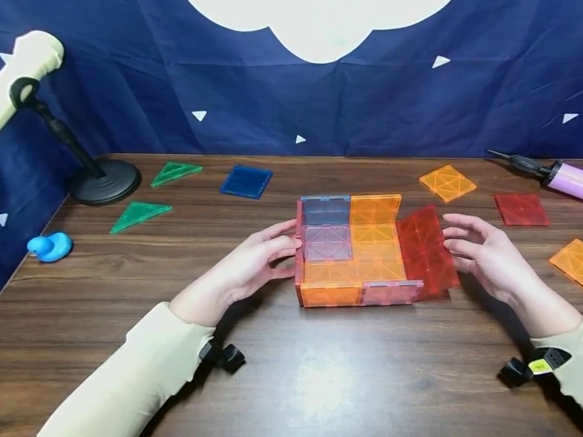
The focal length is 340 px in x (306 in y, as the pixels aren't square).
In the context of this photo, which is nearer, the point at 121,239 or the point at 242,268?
the point at 242,268

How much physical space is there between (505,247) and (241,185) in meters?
0.443

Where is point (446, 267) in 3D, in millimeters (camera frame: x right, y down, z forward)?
(211, 74, 434)

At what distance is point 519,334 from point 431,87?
0.424 meters

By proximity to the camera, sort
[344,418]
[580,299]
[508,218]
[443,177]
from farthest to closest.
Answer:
[443,177] > [508,218] > [580,299] > [344,418]

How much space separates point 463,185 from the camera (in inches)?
23.20

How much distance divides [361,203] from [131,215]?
390 millimetres

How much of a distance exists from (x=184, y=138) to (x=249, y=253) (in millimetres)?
373

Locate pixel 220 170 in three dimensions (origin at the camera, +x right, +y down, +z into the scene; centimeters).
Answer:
(-13.2, -10.1, 67.0)

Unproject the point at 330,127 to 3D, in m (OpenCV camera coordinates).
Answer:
(0.072, -0.182, 0.610)

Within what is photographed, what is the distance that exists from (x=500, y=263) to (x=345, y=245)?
0.747 feet

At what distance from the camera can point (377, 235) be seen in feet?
1.753

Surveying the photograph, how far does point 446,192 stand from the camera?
57.9 centimetres

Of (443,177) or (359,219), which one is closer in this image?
(359,219)

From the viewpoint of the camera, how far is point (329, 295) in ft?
1.432

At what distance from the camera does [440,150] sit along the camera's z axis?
628mm

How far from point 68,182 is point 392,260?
1.923 ft

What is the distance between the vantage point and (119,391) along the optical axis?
0.357m

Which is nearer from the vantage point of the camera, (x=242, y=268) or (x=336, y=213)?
(x=242, y=268)

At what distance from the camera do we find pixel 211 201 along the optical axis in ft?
2.028

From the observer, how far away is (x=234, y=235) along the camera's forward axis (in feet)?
1.870

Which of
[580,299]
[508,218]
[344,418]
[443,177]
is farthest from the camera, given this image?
[443,177]

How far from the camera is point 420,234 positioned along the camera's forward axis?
1.631 ft
